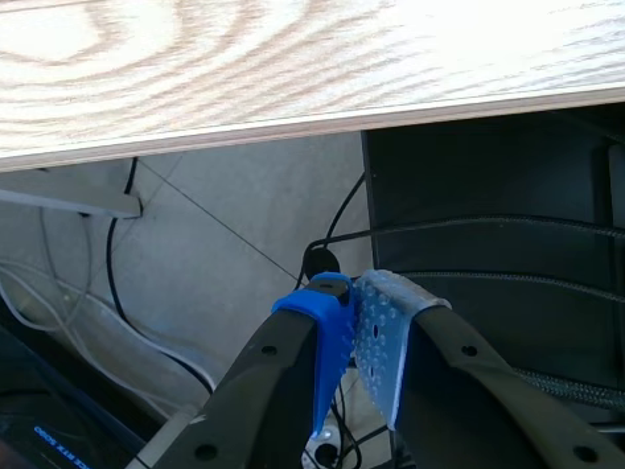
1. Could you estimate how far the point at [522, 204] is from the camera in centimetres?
35.9
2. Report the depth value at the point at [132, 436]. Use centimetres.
76.5
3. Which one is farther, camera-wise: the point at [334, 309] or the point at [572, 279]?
point at [572, 279]
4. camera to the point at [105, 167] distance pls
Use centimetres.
86.0
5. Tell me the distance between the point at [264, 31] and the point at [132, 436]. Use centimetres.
77.4
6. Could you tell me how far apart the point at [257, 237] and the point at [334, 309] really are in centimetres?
75.0
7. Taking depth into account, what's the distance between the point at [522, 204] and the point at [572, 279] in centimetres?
6.3
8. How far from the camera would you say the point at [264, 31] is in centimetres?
12.9
